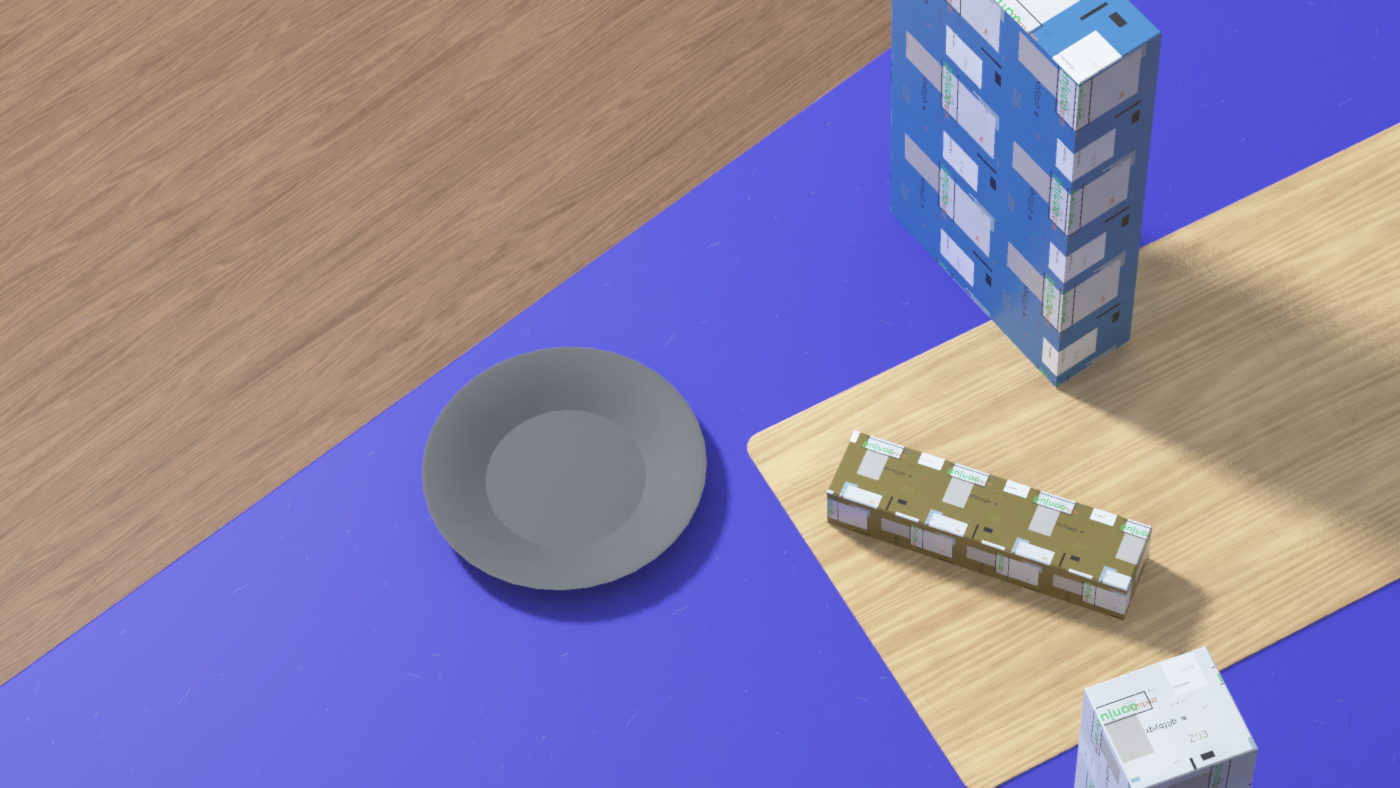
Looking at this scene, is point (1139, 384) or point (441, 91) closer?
point (1139, 384)

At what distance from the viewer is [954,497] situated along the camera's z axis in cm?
227.0

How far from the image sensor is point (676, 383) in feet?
7.776

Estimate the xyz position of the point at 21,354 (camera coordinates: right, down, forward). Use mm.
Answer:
(-617, -36, 3390)

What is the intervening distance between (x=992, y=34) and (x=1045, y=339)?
0.823 ft

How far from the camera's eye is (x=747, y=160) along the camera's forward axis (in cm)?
246.2

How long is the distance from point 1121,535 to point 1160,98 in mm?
364

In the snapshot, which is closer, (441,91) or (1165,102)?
(1165,102)

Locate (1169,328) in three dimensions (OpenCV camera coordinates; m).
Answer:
(0.299, -0.042, 2.376)

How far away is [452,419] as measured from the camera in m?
2.342

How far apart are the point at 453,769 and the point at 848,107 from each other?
21.48 inches

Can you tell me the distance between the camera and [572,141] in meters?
3.495

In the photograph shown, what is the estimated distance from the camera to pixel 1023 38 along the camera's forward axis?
2.118 m

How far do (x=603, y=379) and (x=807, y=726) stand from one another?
0.273 metres

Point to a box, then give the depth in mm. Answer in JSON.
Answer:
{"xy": [989, 525], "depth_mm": 2259}

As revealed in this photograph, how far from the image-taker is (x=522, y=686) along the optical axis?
2257 millimetres

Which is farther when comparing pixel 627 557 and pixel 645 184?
pixel 645 184

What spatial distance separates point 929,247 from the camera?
7.900 feet
